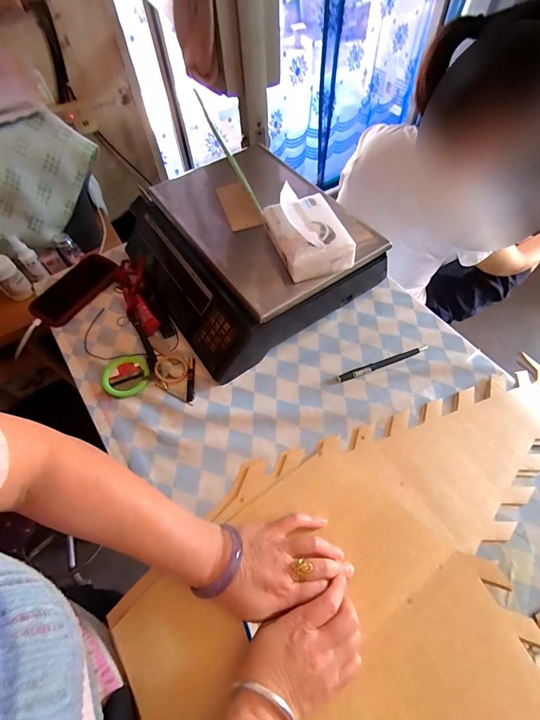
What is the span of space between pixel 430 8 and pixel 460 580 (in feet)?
7.50

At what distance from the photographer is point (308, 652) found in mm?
311

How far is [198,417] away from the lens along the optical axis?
1.593ft

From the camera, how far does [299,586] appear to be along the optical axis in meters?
0.35

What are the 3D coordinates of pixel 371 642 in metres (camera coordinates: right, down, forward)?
(0.103, 0.288, 0.356)

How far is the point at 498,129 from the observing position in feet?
3.09

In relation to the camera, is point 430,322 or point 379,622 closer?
point 379,622

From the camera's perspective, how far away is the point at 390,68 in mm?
1868

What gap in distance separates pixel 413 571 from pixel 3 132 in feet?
3.25

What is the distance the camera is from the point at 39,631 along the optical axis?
0.571ft

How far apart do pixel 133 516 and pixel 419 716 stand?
12.60 inches

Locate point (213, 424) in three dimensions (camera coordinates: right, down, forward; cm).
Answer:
(-7.8, 8.9, 47.9)

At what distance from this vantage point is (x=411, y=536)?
39.7cm

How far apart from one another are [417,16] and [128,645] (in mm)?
2449

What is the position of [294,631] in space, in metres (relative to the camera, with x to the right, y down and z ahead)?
(0.023, 0.250, 0.321)

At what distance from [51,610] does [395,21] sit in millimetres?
2347

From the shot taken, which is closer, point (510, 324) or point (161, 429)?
point (161, 429)

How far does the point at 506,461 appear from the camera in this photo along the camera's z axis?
44.0 cm

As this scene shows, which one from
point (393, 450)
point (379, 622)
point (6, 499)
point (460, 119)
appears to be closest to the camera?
point (6, 499)

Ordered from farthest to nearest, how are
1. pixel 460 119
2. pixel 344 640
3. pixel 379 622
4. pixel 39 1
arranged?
pixel 39 1 → pixel 460 119 → pixel 379 622 → pixel 344 640

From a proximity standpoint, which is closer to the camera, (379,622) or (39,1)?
(379,622)

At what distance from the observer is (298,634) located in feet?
1.04

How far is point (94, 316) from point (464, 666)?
2.186ft
